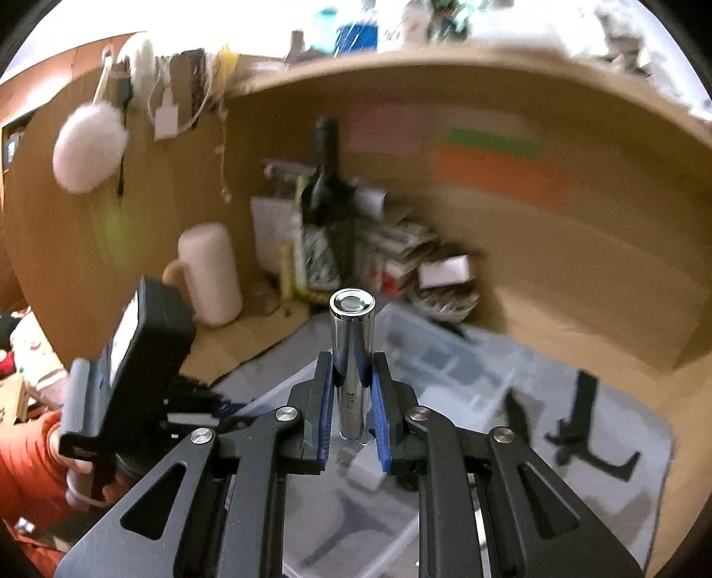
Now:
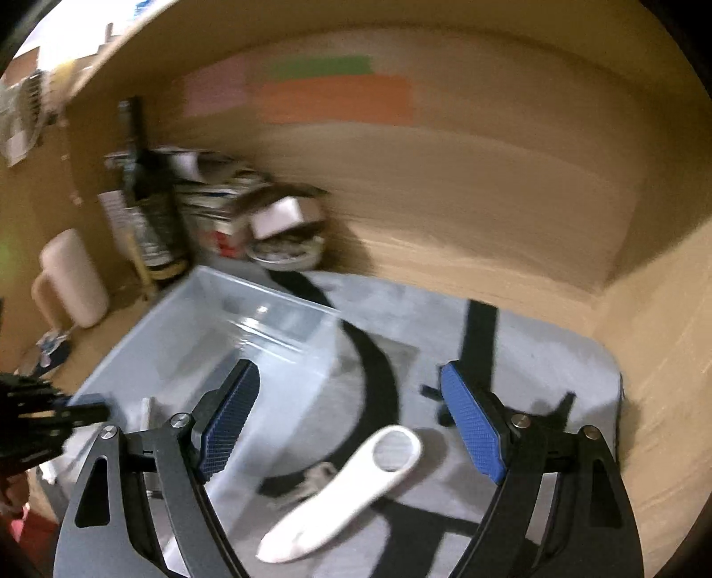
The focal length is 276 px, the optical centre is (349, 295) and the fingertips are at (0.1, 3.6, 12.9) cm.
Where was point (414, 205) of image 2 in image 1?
[551, 282]
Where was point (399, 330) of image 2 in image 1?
[531, 387]
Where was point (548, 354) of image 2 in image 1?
[627, 420]
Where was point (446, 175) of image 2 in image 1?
[580, 261]
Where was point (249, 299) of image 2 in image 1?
[423, 340]
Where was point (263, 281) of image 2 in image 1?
[439, 328]
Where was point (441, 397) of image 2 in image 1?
[559, 444]
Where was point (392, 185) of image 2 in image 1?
[538, 262]
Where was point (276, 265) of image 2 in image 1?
[439, 315]
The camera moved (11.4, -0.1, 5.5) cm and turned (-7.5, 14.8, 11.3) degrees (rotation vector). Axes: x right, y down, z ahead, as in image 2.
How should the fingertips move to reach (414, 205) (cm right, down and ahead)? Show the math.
In image 1: (551, 282)
Lens distortion: too large to triangulate
Depth by eye ≈ 33.2 cm
Right of the camera ≈ 8.3 cm
Down from the camera ≈ -11.5 cm
Offset = (right, down, depth) − fingertips = (8.3, -11.5, 33.2) − (0.1, 3.6, 12.9) = (8.2, -15.1, 20.3) cm
Would closing now pinch that exact spot? no
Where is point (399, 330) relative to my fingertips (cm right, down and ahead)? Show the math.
In image 1: (531, 387)
Lens distortion: too large to triangulate
Depth by eye ≈ 29.6 cm
Right of the camera = (x − centre x) × depth / focal length = (399 − 349) × 29.6 / 276 = 5.4 cm
Down from the camera = (y − centre y) × depth / focal length = (330 − 295) × 29.6 / 276 = 3.8 cm
Offset = (right, down, depth) − fingertips = (5.4, 3.8, 29.6) − (0.1, 3.6, 12.9) = (5.3, 0.2, 16.7) cm
Would closing now pinch that exact spot? no
